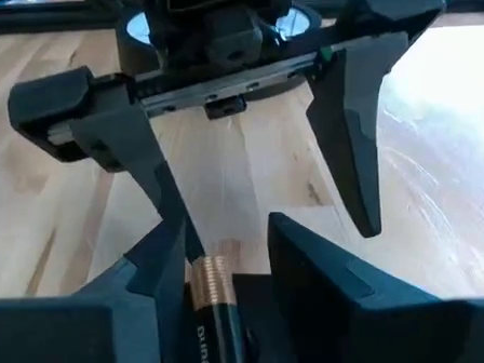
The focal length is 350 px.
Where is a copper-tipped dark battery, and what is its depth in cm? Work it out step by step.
Position in the image: (218, 326)
Edge pixels: (196, 313), (236, 308)
Size in the image = sqrt((236 - 196)**2 + (313 - 308)**2) = 40 px
Real size ~ 1.3 cm
Depth = focal length * real size / size in the image = 350 * 1.3 / 40 = 11.4 cm
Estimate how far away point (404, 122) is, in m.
0.262
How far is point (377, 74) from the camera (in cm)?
14.2
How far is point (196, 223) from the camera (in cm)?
19.3
